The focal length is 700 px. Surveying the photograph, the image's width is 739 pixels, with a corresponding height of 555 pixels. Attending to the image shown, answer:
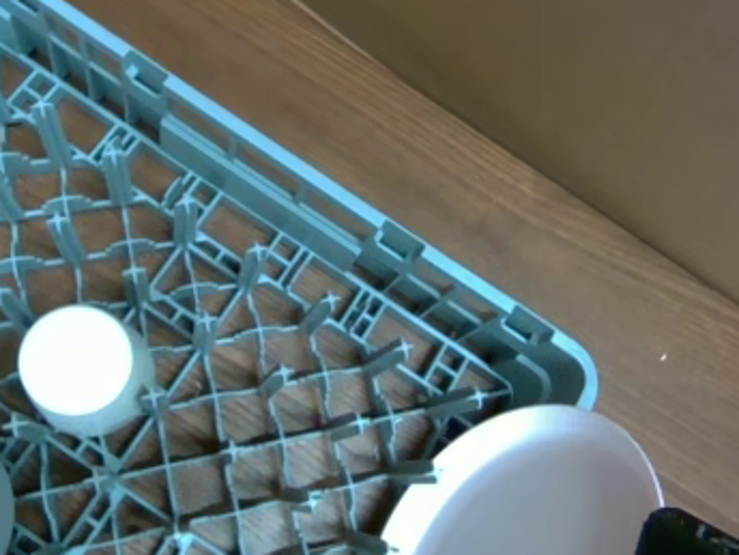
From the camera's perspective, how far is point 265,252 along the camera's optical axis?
1.619ft

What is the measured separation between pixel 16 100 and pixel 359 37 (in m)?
0.27

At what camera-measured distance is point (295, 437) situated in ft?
1.53

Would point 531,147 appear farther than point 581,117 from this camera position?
Yes

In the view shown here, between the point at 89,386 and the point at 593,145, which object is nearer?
the point at 89,386

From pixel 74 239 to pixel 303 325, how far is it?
0.17 metres

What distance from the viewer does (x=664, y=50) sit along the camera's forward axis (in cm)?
43.2

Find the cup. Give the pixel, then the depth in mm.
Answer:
(78, 366), 347 mm

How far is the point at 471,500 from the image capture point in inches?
16.88

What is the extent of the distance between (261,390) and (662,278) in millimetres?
350

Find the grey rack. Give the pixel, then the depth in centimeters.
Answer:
(263,308), 48.8 centimeters

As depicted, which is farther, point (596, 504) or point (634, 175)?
point (634, 175)

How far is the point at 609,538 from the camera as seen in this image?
0.36m

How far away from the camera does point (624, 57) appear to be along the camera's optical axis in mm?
452

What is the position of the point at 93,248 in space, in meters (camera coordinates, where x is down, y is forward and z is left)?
(-0.020, 0.469, 0.192)

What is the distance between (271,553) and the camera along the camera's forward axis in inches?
17.61

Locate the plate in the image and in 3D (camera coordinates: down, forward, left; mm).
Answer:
(518, 532), at (143, 398, -83)

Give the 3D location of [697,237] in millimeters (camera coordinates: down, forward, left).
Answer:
(-30, 558, -249)

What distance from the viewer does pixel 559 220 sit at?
591mm

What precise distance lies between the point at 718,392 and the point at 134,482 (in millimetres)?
458
